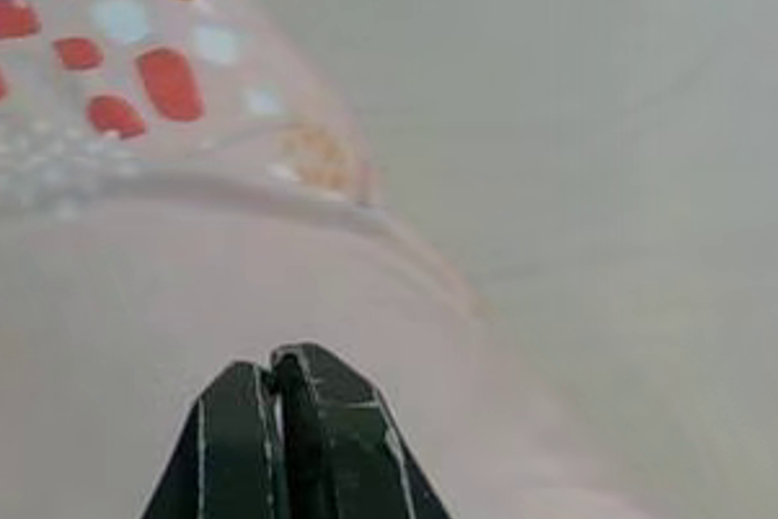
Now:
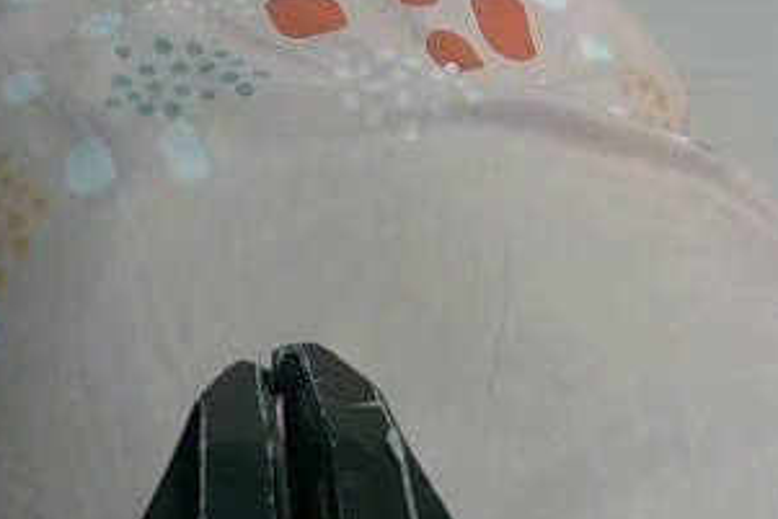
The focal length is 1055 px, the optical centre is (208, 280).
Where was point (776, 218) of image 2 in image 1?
[439, 266]
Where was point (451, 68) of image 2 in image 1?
[112, 136]
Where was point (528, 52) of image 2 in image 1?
[194, 113]
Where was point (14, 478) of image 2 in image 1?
out of view
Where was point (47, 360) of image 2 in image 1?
out of view
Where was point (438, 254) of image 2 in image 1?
[88, 343]
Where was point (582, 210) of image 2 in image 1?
[239, 282]
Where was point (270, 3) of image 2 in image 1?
out of view
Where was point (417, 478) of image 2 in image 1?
on the gripper
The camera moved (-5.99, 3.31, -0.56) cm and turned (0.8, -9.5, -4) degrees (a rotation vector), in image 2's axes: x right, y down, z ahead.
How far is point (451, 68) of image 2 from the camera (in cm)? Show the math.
In image 1: (112, 136)
Lens distortion: small
With the camera's turn undone = (112, 136) rotated by (-0.8, 9.5, 4) degrees = (297, 151)
Parallax in x = 297 - 451 = -154 px
Pixels from centre = 297 - 208 = 89 px
Depth = (focal length × move right - pixels from centre × move ahead) / parallax = (1055 × (-5.99) - 89 × (-0.56)) / (-154) = (-6319.45 - (-49.84)) / (-154) = -6269.61 / (-154) = 40.7 cm
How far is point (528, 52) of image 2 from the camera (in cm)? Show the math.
In image 1: (194, 113)
Lens distortion: small
With the camera's turn undone = (194, 113) rotated by (-0.8, 9.5, 4) degrees = (381, 132)
Parallax in x = 381 - 528 = -147 px
Pixels from centre = 381 - 208 = 173 px
Depth = (focal length × move right - pixels from centre × move ahead) / parallax = (1055 × (-5.99) - 173 × (-0.56)) / (-147) = (-6319.45 - (-96.88)) / (-147) = -6222.57 / (-147) = 42.3 cm
